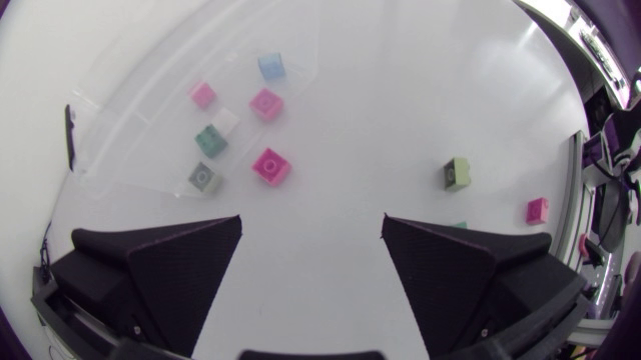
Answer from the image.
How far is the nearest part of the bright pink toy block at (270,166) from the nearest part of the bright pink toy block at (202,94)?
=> Around 137 mm
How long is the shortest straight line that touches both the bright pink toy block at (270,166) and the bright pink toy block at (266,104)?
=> Around 38 mm
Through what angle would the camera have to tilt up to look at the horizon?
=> Around 75°
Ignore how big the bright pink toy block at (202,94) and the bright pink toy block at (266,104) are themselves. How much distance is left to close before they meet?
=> Around 81 mm
